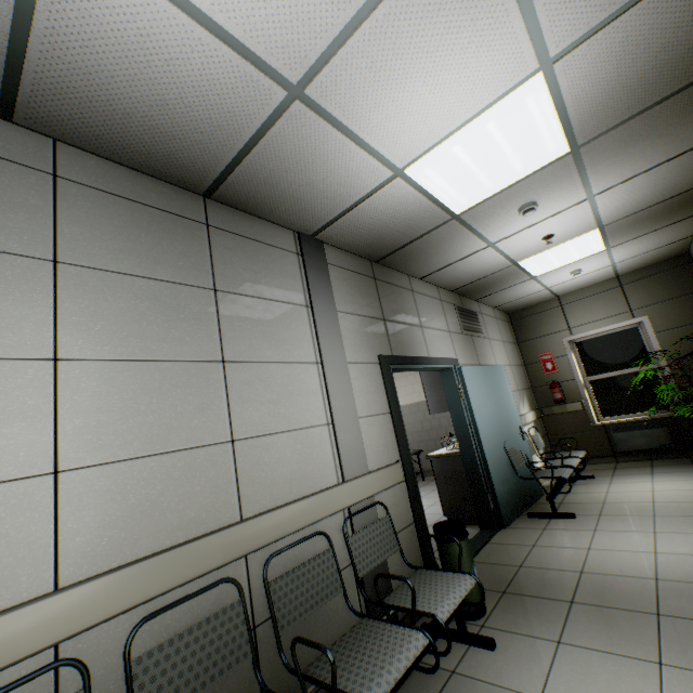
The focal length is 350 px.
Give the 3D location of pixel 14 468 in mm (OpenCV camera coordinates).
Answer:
(-1299, 477, 1356)

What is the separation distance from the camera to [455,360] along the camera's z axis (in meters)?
4.75

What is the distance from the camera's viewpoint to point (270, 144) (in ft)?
6.88

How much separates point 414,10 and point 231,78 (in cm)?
90

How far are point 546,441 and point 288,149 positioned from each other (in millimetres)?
7231

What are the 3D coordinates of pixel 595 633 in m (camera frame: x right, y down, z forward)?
(1.59, 1.84, 2.21)

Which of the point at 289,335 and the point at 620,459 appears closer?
the point at 289,335

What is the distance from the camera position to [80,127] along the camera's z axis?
1768 mm

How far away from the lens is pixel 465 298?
19.3 feet

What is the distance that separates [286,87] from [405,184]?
1.20 m

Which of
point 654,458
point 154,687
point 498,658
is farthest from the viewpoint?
point 654,458

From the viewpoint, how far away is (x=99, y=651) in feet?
4.53

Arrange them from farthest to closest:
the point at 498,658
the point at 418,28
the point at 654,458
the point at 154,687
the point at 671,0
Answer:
the point at 654,458 > the point at 498,658 > the point at 671,0 > the point at 418,28 > the point at 154,687

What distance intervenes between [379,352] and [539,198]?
6.92 ft

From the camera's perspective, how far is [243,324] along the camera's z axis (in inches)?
92.8

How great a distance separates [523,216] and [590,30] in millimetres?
1688

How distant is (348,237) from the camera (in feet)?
10.8

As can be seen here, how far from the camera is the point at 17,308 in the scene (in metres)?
1.51

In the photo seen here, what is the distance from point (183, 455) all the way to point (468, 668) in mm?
2165

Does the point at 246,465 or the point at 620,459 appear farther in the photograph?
the point at 620,459

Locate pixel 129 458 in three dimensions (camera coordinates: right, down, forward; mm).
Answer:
(-1032, 533, 1646)

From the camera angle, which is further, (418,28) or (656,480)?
(656,480)

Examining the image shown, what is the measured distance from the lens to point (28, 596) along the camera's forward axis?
1286 mm
